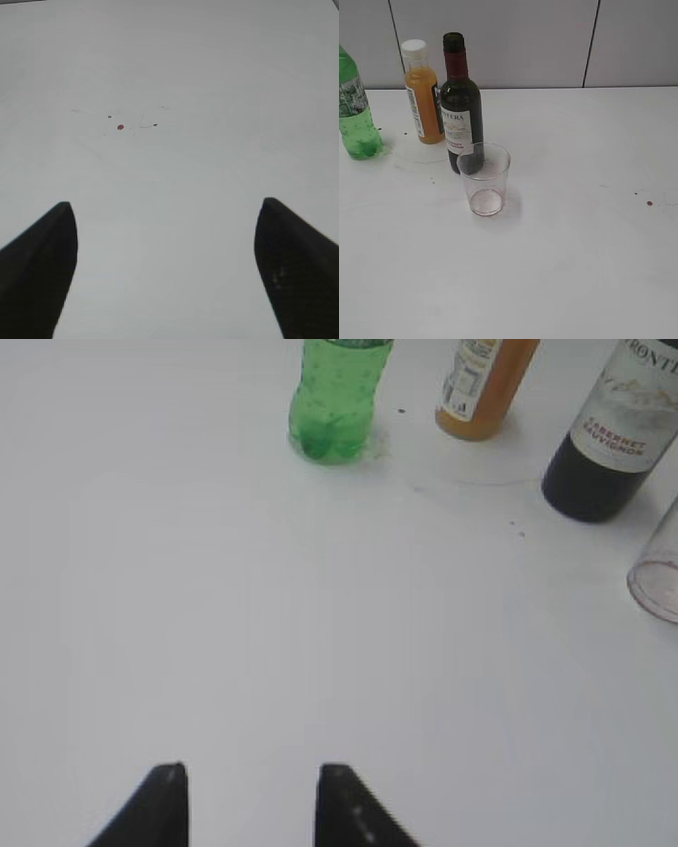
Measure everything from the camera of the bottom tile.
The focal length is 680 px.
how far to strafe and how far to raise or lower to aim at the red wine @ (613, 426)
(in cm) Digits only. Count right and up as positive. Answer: 21.0, 4.8
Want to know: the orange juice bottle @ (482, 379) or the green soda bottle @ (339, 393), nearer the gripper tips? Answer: green soda bottle
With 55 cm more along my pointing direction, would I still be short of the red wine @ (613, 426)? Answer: Nope.
